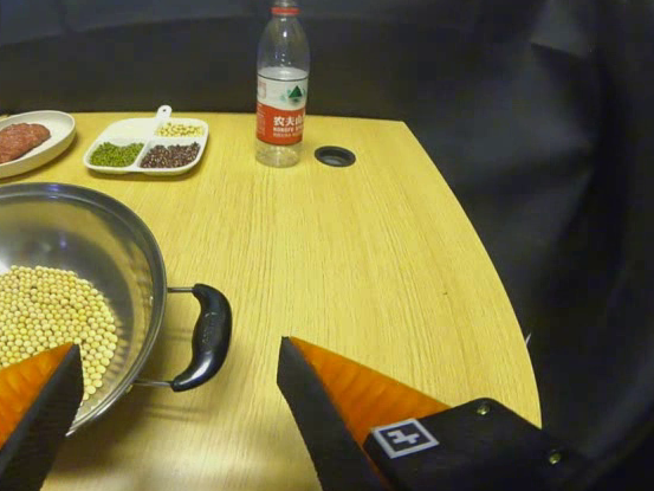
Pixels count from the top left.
Input: is the surface at <459, 348> nearer to camera compared to the surface at <209, 393>
Output: no
Input: Camera-to-pot located at <0, 297> range? Answer in a sentence.
Output: The depth is 9.3 inches.
Input: What is the distance between the camera and the surface at <186, 83>? Answer in a sentence.
Output: Its depth is about 20.7 inches.
Input: Is the surface at <28, 143> nearer to the point the photo was taken from than the surface at <296, 360>?
Output: no
Input: 40 inches: is the surface at <485, 146> farther than that from the camera?
Output: no
Input: Looking at this photo, what's the depth of the surface at <102, 471>? Tell me briefly.
Output: 6.6 inches from the camera.
